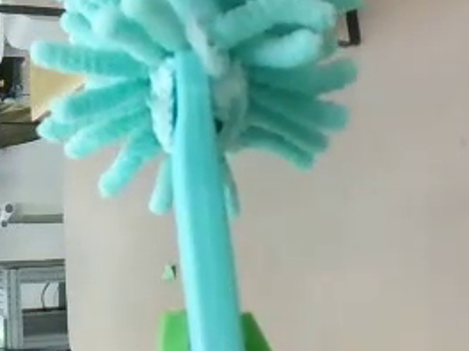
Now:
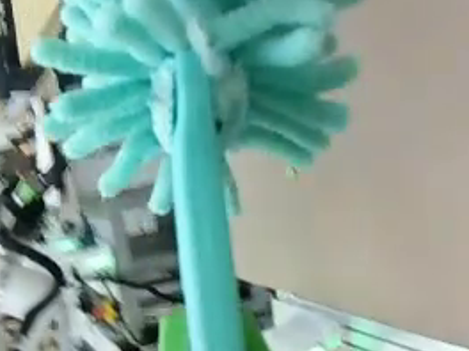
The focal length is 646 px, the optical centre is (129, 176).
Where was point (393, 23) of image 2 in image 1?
hidden
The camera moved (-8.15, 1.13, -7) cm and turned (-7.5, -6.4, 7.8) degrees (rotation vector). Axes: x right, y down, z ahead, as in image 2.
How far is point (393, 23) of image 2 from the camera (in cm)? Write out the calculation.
Match in image 1: hidden, so can't triangulate
Depth by eye ≈ 62.1 cm
